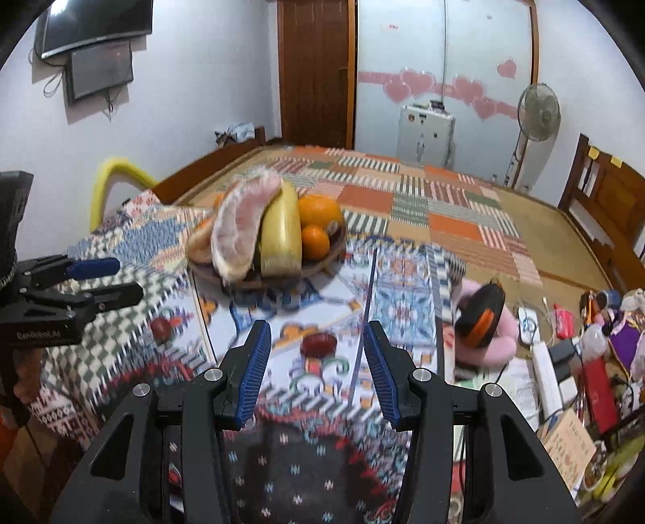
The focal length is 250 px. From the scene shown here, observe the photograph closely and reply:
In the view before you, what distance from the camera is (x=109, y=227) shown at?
53.8cm

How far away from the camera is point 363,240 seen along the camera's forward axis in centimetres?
31.0

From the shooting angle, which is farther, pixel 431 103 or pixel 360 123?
pixel 360 123

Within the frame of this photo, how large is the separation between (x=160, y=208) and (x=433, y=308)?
493 mm

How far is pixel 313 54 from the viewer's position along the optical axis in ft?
6.21

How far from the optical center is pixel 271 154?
3.930 feet

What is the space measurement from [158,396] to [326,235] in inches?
8.08

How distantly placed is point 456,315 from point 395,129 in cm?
183.2

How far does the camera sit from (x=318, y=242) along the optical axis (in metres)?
0.24

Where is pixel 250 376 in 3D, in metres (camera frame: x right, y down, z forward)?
(-0.022, 0.038, 0.079)

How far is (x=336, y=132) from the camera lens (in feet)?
7.92

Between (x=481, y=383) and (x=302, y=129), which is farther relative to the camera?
(x=302, y=129)

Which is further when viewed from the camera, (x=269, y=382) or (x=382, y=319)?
(x=382, y=319)

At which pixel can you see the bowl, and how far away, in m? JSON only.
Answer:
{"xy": [337, 242], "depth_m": 0.269}

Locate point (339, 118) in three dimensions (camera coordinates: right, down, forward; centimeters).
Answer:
(25.5, -157.5, 230.1)

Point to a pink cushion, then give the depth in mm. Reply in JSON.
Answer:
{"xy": [509, 330], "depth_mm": 341}

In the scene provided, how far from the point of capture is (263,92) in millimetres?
2164

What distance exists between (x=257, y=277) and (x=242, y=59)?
245.6cm

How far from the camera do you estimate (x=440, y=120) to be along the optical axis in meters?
1.25
